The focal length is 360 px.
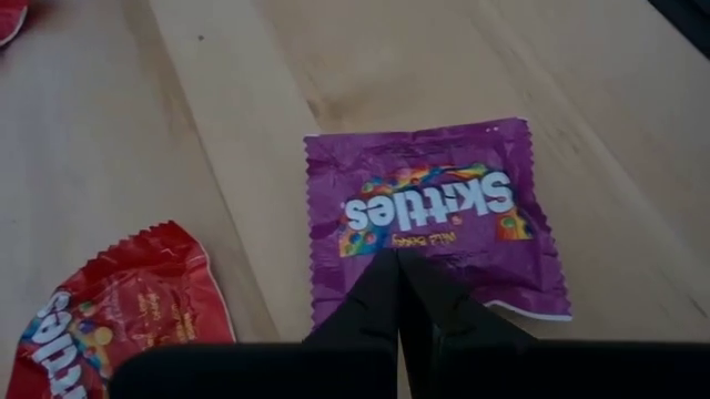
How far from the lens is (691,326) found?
114 millimetres

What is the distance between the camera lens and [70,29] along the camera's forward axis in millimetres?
173

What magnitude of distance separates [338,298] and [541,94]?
112 mm

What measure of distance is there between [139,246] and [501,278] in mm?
122

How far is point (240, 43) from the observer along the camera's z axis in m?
0.162

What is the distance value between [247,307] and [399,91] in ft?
0.337

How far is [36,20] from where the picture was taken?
17.6 centimetres

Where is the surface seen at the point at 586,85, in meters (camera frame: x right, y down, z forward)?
(0.092, -0.047, 0.142)

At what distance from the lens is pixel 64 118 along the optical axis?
0.158 metres

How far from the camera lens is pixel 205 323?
0.120 metres

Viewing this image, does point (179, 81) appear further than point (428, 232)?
Yes

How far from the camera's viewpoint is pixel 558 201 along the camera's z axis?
0.130m

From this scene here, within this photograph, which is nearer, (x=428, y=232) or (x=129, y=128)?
(x=428, y=232)

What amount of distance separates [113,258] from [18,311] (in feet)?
0.163

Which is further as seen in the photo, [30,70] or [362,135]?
[30,70]

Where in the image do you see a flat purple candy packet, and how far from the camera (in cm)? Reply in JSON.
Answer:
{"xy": [432, 226], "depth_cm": 11.7}

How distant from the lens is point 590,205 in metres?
0.128

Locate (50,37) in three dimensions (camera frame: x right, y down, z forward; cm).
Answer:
(-14.8, -8.0, 17.2)
